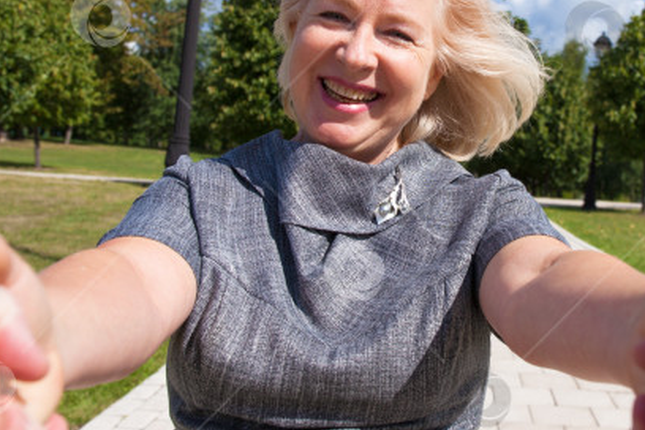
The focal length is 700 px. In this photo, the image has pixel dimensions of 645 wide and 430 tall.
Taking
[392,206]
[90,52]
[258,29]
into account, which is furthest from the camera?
[90,52]

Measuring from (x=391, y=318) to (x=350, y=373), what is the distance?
140 mm

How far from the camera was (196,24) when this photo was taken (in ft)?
24.3

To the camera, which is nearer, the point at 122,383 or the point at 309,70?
the point at 309,70

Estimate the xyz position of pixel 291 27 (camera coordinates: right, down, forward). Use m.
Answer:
(-0.09, -0.55, 2.08)

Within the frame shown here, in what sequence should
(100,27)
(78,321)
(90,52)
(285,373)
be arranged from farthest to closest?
(90,52), (100,27), (285,373), (78,321)

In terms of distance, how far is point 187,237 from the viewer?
1494 mm

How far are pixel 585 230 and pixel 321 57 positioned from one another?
1625 centimetres

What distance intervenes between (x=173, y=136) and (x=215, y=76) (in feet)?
52.2

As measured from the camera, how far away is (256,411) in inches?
57.5

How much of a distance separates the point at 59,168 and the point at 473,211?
33465 millimetres

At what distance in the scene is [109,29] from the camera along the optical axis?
17.8ft

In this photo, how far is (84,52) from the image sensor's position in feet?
107

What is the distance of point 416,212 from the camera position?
1.65 m

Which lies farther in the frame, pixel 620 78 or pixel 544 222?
pixel 620 78

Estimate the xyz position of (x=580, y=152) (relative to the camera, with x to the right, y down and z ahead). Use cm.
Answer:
(1348, -324, 3510)

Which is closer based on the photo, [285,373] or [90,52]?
[285,373]

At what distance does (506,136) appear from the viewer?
2195 mm

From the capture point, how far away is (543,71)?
224 cm

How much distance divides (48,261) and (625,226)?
48.6ft

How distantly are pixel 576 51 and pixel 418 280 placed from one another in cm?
3875

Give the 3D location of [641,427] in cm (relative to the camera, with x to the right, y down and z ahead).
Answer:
(33, 22, 70)

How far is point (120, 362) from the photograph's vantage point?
1175mm
